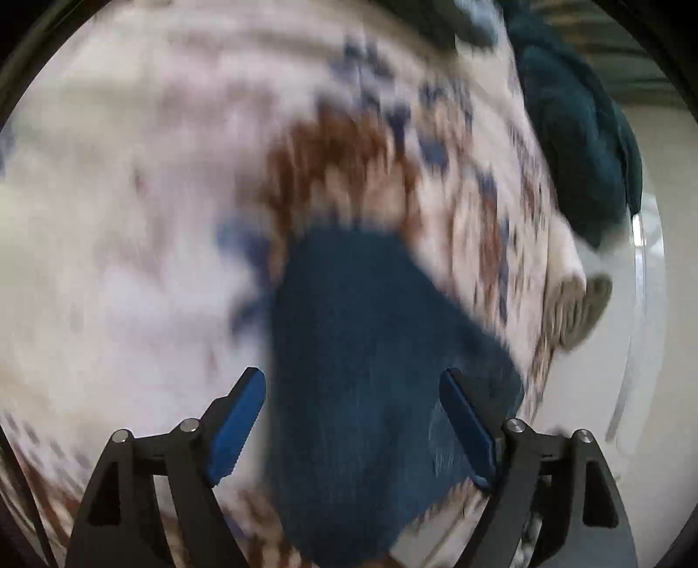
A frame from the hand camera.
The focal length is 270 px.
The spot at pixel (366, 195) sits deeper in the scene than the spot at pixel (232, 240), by 40 millimetres.
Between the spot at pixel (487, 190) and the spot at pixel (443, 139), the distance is 99 millimetres.
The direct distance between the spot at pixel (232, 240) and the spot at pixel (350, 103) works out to 144 millimetres.
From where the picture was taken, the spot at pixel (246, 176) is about 146 millimetres away.
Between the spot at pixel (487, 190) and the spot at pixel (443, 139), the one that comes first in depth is the spot at pixel (443, 139).
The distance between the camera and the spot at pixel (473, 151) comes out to 267 millimetres.
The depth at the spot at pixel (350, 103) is 174 millimetres.
